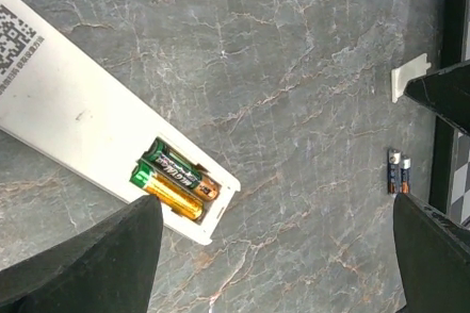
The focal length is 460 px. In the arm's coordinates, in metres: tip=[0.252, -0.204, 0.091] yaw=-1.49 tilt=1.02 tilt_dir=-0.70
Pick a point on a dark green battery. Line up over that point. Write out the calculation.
Dark green battery: pixel (166, 160)
Spot straight below the gripper: (159, 170)
Gap right in the picture ≈ 0.004 m
Gap up in the picture ≈ 0.003 m
Picture right, in the arm's axes = (cos(yaw), sin(yaw)) = (cos(-1.49), sin(-1.49)) = (0.081, -0.997)
Picture up, in the arm's axes = (-sin(yaw), cos(yaw)) = (0.997, 0.081)
Move = gap right × picture right + gap up × picture up = 0.004 × (0.081, -0.997) + 0.003 × (0.997, 0.081) = (0.003, -0.004) m
New position = tip + move = (0.252, -0.204) + (0.003, -0.004) = (0.255, -0.208) m
Distance to move = √(0.003² + (-0.004)²) = 0.005 m
Lined up to begin with (within 0.02 m)? 0.005 < 0.02, so yes
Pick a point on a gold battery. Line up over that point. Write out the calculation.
Gold battery: pixel (185, 204)
Spot straight below the gripper: (159, 170)
Gap right in the picture ≈ 0.013 m
Gap up in the picture ≈ -0.019 m
Picture right, in the arm's axes = (cos(yaw), sin(yaw)) = (cos(-1.49), sin(-1.49)) = (0.081, -0.997)
Picture up, in the arm's axes = (-sin(yaw), cos(yaw)) = (0.997, 0.081)
Move = gap right × picture right + gap up × picture up = 0.013 × (0.081, -0.997) + (-0.019) × (0.997, 0.081) = (-0.018, -0.014) m
New position = tip + move = (0.252, -0.204) + (-0.018, -0.014) = (0.234, -0.218) m
Distance to move = √((-0.018)² + (-0.014)²) = 0.023 m
Lined up to begin with (within 0.02 m)? 0.023 ≥ 0.02, so no
